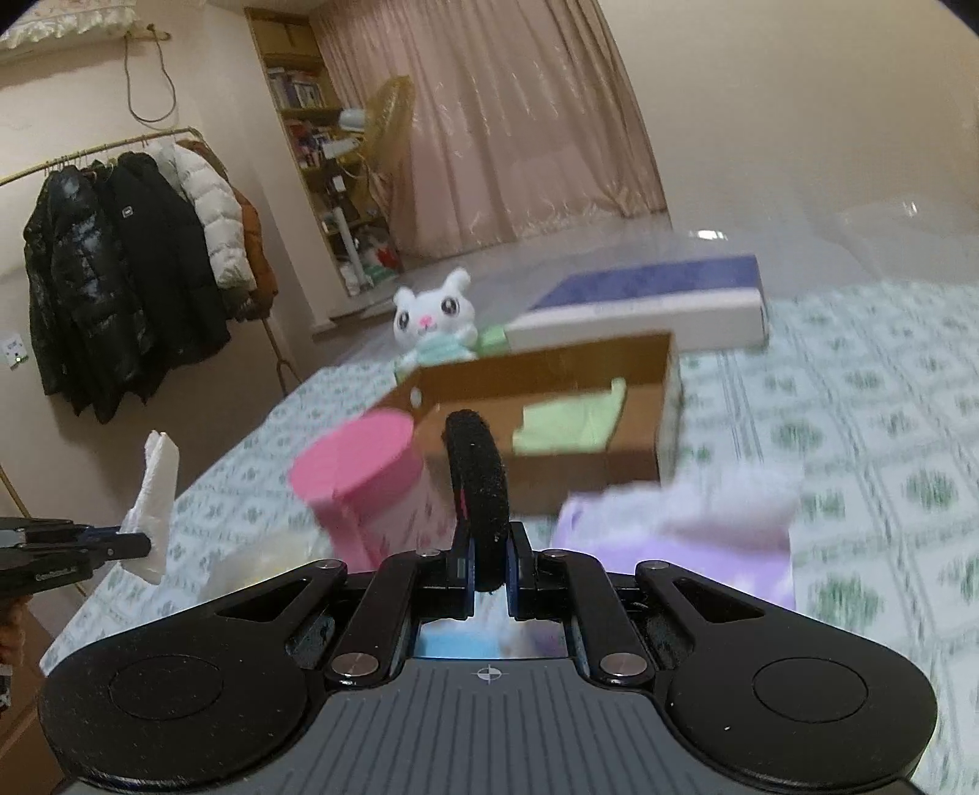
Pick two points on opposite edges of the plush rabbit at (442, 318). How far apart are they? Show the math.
True size ≈ 12.2 cm
Edge pixels: (393, 325), (474, 314)
Size in the image = √((474 − 393)² + (325 − 314)²) = 82 px
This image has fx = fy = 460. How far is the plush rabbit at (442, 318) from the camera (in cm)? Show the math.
Distance = focal length × true size ÷ size in the image = 460 × 12.2 ÷ 82 = 68.4 cm
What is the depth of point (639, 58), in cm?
95.7
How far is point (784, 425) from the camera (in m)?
0.35
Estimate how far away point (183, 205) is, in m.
0.97
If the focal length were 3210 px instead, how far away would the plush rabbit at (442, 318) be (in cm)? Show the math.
Distance = focal length × true size ÷ size in the image = 3210 × 12.2 ÷ 82 = 477.6 cm
